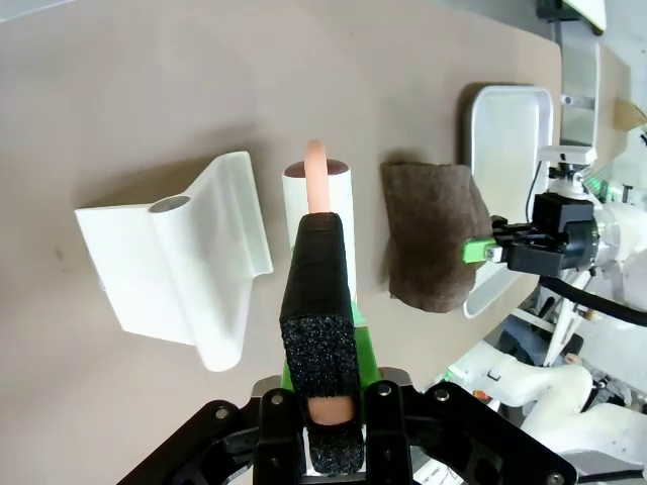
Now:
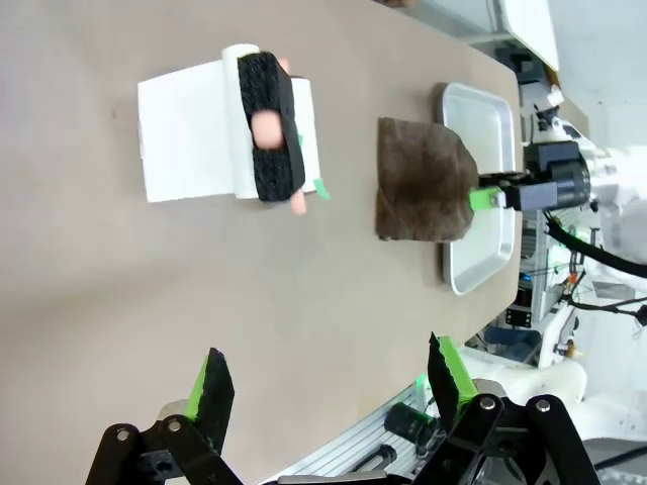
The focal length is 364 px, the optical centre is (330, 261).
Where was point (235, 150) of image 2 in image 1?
[193, 326]
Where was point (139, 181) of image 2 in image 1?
[107, 312]
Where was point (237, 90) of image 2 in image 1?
[179, 271]
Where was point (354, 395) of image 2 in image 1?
hidden
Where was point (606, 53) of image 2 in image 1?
out of view
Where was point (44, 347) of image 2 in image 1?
[62, 453]
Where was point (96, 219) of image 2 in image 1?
[75, 356]
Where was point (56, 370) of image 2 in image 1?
[75, 465]
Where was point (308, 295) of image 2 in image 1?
hidden
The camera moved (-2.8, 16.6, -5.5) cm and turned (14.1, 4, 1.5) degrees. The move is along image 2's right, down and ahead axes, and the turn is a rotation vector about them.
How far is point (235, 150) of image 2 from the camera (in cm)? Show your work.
Same point in image 1: (193, 326)
Lens distortion: too large to triangulate
Depth ≈ 23.8 cm
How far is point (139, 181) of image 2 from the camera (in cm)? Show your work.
Same point in image 1: (107, 312)
Lens distortion: too large to triangulate
Depth ≈ 26.8 cm
